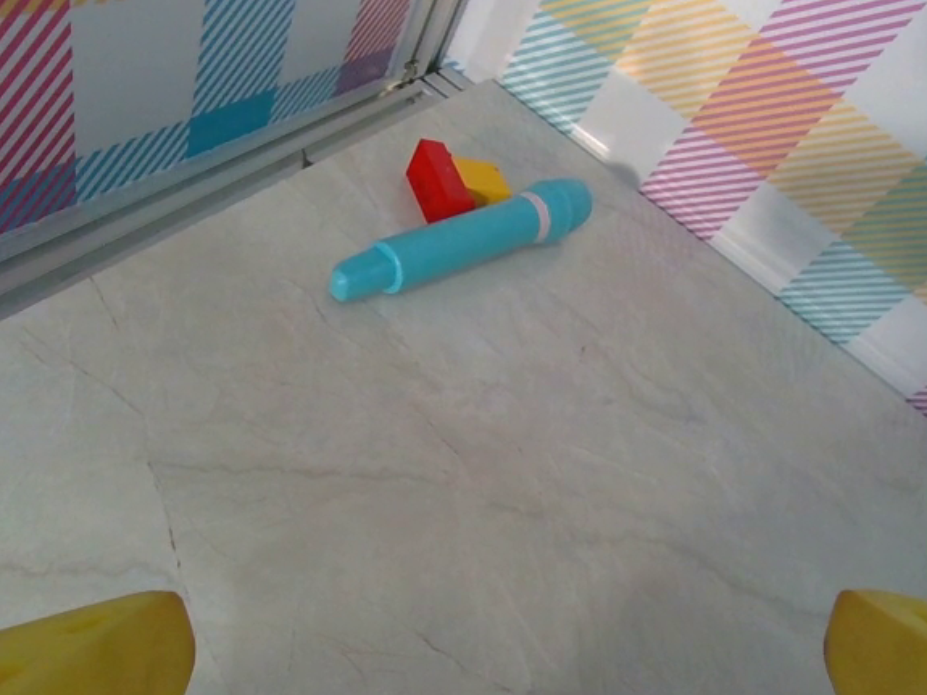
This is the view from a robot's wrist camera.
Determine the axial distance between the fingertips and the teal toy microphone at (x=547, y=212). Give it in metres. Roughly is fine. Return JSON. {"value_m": 0.39}
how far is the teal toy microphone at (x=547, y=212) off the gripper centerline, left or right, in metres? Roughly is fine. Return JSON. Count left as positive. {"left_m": -0.03}
